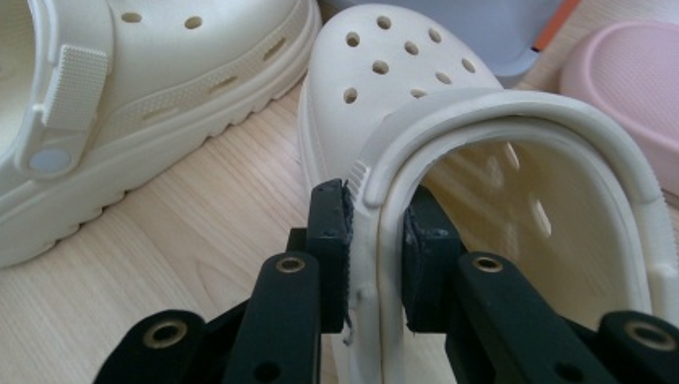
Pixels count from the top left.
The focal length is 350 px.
Camera-to-surface at (x=405, y=94) range?
[a] 0.14 metres
[b] 0.07 metres
-> a
Where along the depth axis is the surface at (x=93, y=251), counting from the camera?
[a] 0.41 metres
[b] 0.20 metres
-> b
Quick sanity check: the surface at (x=354, y=329) more than 0.04 metres out from the camera?
[a] Yes
[b] No
-> a
What is the depth value of the surface at (x=148, y=31)?
[a] 0.16 metres
[b] 0.09 metres
-> a
The surface at (x=337, y=54) is how far from the camera?
[a] 0.16 metres
[b] 0.02 metres
[c] 0.08 metres
[d] 0.04 metres
-> a
is the surface at (x=543, y=47) nearer to camera compared to the surface at (x=386, y=357)
[a] Yes
[b] No
-> b
